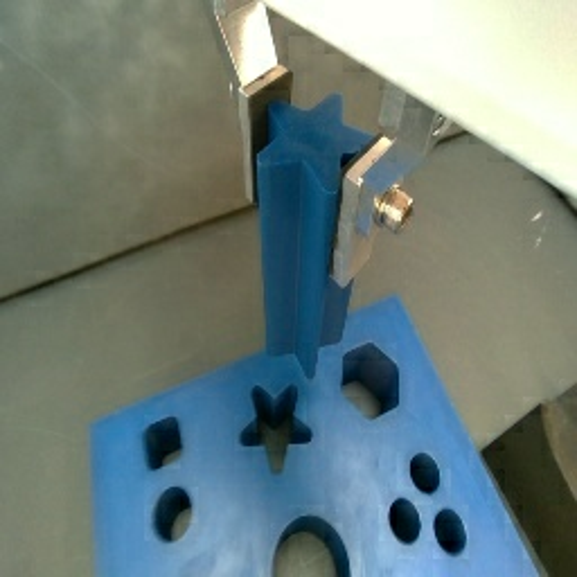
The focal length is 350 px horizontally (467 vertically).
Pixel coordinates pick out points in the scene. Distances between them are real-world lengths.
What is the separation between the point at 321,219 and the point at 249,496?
0.149m

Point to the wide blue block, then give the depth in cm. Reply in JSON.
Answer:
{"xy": [194, 508], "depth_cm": 20.7}

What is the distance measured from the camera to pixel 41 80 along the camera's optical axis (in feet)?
0.985

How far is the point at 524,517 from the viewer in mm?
252

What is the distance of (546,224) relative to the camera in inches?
15.27

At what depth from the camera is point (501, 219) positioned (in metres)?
0.388

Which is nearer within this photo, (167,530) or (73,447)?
(167,530)

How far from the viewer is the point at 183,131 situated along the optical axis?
1.127 feet

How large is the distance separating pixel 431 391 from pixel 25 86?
374mm

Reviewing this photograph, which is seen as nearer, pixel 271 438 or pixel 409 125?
pixel 409 125

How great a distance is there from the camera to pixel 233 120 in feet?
1.175

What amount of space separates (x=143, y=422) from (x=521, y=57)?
234mm

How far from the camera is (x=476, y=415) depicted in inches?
11.38

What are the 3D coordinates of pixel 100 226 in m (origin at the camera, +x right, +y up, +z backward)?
(-0.173, 0.046, -0.335)

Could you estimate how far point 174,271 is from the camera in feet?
1.127

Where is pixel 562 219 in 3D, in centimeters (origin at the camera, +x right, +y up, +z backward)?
(31.5, 6.0, -39.2)

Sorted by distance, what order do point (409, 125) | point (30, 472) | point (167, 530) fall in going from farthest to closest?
1. point (30, 472)
2. point (167, 530)
3. point (409, 125)
